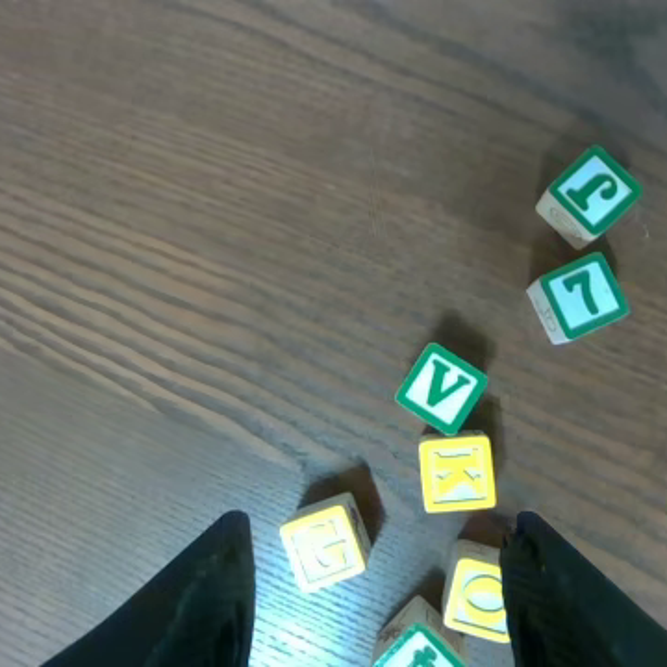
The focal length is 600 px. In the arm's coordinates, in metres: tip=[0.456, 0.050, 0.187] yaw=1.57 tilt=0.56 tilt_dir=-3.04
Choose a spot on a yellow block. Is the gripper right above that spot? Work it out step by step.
Yellow block: pixel (453, 456)
Where the gripper would land: (396, 446)
Error right in the picture ≈ 0.025 m
Error up in the picture ≈ -0.001 m
Picture right, in the arm's axes = (cos(yaw), sin(yaw)) = (cos(1.57), sin(1.57)) = (0.001, 1.000)
Picture up, in the arm's axes = (-sin(yaw), cos(yaw)) = (-1.000, 0.001)
Move = error right × picture right + error up × picture up = 0.025 × (0.001, 1.000) + (-0.001) × (-1.000, 0.001) = (0.001, 0.025) m
New position = tip + move = (0.456, 0.050) + (0.001, 0.025) = (0.457, 0.075) m
Length of the move = √(0.001² + 0.025²) = 0.025 m
Lined up (within 0.02 m)? 0.025 ≥ 0.02, so no
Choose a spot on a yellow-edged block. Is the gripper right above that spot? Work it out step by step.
Yellow-edged block: pixel (325, 538)
Where the gripper would land: (396, 446)
Error right in the picture ≈ -0.029 m
Error up in the picture ≈ -0.037 m
Picture right, in the arm's axes = (cos(yaw), sin(yaw)) = (cos(1.57), sin(1.57)) = (0.001, 1.000)
Picture up, in the arm's axes = (-sin(yaw), cos(yaw)) = (-1.000, 0.001)
Move = error right × picture right + error up × picture up = -0.029 × (0.001, 1.000) + (-0.037) × (-1.000, 0.001) = (0.037, -0.029) m
New position = tip + move = (0.456, 0.050) + (0.037, -0.029) = (0.493, 0.021) m
Length of the move = √(0.037² + (-0.029)²) = 0.047 m
Lined up (within 0.02 m)? 0.047 ≥ 0.02, so no
